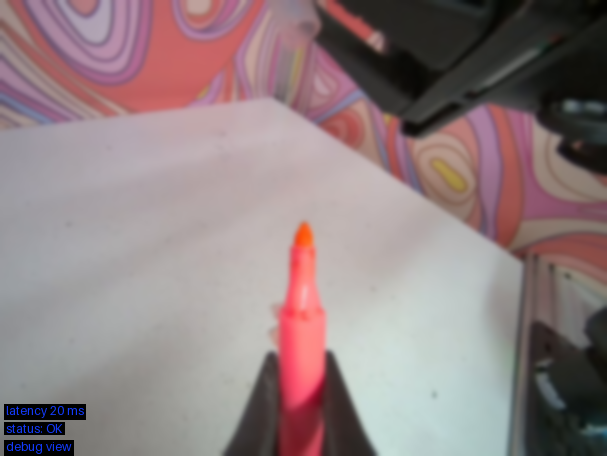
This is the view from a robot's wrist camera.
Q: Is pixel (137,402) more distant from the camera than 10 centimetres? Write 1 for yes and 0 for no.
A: 1
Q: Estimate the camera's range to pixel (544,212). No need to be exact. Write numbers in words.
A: Fifty centimetres.
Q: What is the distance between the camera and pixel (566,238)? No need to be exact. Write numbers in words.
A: Forty-nine centimetres.
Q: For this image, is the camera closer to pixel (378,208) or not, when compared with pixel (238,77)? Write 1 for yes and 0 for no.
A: 1
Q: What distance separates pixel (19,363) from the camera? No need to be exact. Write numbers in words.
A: Nineteen centimetres.
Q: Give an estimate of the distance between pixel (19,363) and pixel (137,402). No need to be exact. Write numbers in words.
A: Ten centimetres.
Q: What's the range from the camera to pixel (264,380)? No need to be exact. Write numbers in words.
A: Seven centimetres.
